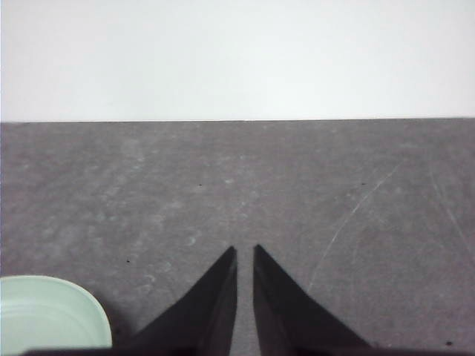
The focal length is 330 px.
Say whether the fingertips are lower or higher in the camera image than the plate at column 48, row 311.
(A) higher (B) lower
(A)
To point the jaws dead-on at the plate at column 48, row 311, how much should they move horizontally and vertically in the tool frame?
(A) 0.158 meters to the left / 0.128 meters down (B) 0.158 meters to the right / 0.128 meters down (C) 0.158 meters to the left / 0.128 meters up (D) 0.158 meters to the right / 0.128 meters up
(A)
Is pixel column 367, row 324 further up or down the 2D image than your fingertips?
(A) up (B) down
(B)
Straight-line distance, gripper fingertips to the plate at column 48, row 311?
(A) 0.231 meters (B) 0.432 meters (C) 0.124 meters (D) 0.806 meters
(A)
